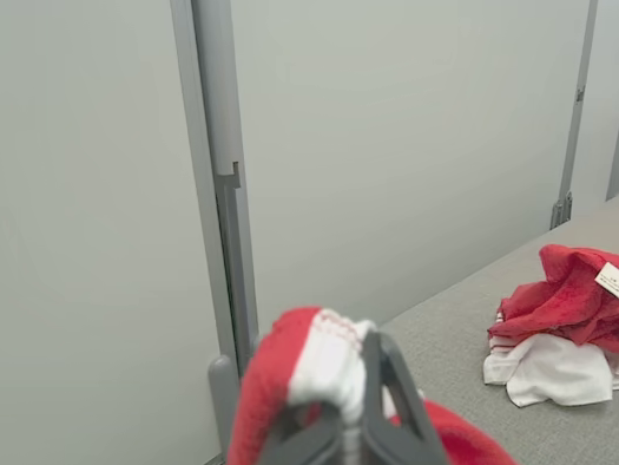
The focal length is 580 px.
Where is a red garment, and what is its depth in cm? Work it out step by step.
Position in the image: (562, 307)
Edges: (576, 343), (586, 248)
Size in pixels = √((586 - 576)² + (343 - 248)²) = 96 px
True size ≈ 8.3 cm
Depth = focal length × true size / size in pixels = 580 × 8.3 / 96 = 50.1 cm
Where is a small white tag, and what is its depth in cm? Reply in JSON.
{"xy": [610, 277], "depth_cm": 47.0}
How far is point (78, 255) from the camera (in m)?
0.606
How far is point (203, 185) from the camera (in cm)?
70.4
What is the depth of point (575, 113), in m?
1.469
